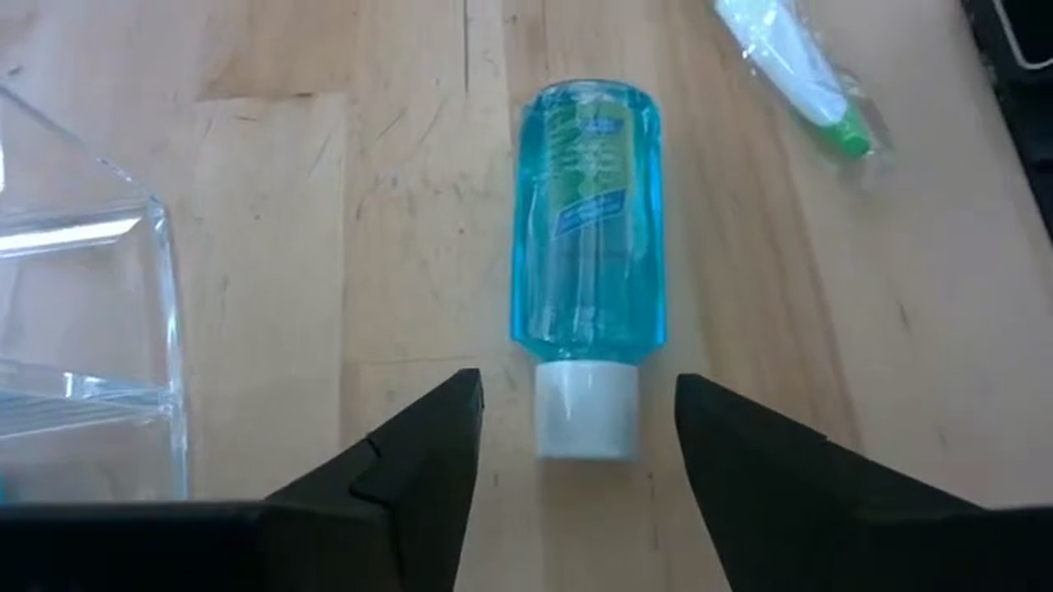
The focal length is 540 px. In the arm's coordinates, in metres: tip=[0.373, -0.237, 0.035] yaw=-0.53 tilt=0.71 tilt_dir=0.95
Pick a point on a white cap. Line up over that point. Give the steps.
White cap: at (586, 407)
Going straight down, the gripper lands at: (576, 398)
Gap right in the picture ≈ 0.002 m
Gap up in the picture ≈ -0.002 m
Picture right, in the arm's axes = (cos(yaw), sin(yaw)) = (cos(-0.53), sin(-0.53)) = (0.863, -0.506)
Picture up, in the arm's axes = (-sin(yaw), cos(yaw)) = (0.506, 0.863)
Move = gap right * picture right + gap up * picture up = 0.002 * (0.863, -0.506) + (-0.002) * (0.506, 0.863) = (0.001, -0.003) m
Target = tip + move = (0.373, -0.237) + (0.001, -0.003) = (0.374, -0.240) m
Length of the move = sqrt(0.001^2 + (-0.003)^2) = 0.003 m
Lined up already (within 0.02 m)? 0.003 < 0.02, so yes
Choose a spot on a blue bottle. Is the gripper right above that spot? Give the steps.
Blue bottle: at (586, 231)
Going straight down, the gripper lands at: (576, 398)
Gap right in the picture ≈ 0.002 m
Gap up in the picture ≈ 0.036 m
Picture right, in the arm's axes = (cos(yaw), sin(yaw)) = (cos(-0.53), sin(-0.53)) = (0.863, -0.506)
Picture up, in the arm's axes = (-sin(yaw), cos(yaw)) = (0.506, 0.863)
Move = gap right * picture right + gap up * picture up = 0.002 * (0.863, -0.506) + 0.036 * (0.506, 0.863) = (0.020, 0.030) m
Target = tip + move = (0.373, -0.237) + (0.020, 0.030) = (0.393, -0.207) m
Length of the move = sqrt(0.020^2 + 0.030^2) = 0.036 m
Lined up (within 0.02 m)? 0.036 >= 0.02, so no
